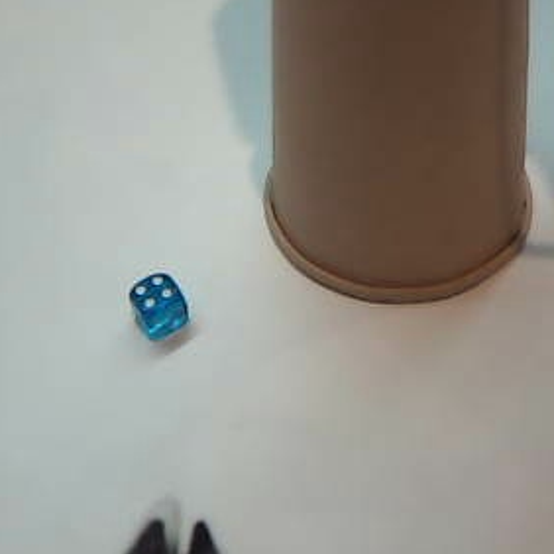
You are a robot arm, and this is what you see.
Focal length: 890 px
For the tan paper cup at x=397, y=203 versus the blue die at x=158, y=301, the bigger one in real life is the tan paper cup.
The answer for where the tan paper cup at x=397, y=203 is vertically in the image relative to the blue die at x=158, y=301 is up.
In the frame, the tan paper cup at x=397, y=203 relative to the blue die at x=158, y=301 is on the right.
